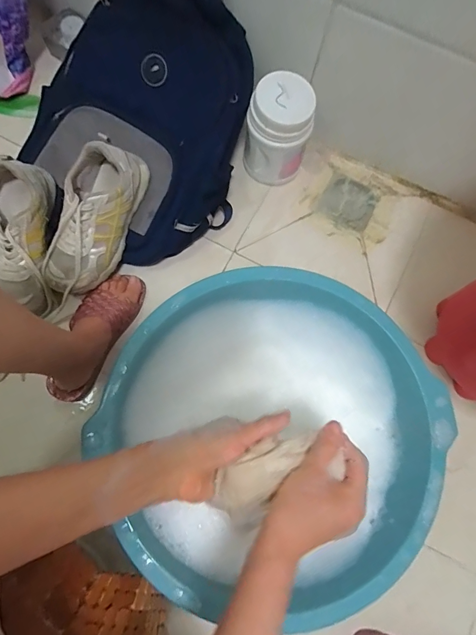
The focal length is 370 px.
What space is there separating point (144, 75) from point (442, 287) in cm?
64.7

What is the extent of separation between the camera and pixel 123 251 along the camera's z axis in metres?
0.628

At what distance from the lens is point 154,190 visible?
0.634 meters

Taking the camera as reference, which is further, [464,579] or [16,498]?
[464,579]

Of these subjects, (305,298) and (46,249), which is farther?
(46,249)

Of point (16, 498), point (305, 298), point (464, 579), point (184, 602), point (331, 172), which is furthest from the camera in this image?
point (331, 172)

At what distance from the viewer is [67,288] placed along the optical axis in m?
0.586

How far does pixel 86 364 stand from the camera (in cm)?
54.4

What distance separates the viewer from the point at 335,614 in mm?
383

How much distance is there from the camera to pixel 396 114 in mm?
635

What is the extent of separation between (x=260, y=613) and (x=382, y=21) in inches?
27.90

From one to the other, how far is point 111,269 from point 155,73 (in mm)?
340

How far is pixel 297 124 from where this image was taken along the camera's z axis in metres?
0.581

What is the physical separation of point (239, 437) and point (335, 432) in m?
0.092

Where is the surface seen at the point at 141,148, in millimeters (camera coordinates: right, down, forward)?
(-169, -296, 641)

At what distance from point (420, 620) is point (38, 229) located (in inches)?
33.26

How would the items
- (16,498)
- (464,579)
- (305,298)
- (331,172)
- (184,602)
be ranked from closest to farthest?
(16,498) < (184,602) < (305,298) < (464,579) < (331,172)

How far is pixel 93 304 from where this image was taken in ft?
1.994

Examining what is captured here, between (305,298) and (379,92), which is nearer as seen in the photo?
(305,298)

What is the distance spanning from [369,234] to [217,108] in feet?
1.174

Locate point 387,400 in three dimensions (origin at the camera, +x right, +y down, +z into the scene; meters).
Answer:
(0.204, 0.114, 0.500)

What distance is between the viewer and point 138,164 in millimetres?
612

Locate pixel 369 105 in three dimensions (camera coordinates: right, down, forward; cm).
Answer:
(22.8, -36.8, 63.3)
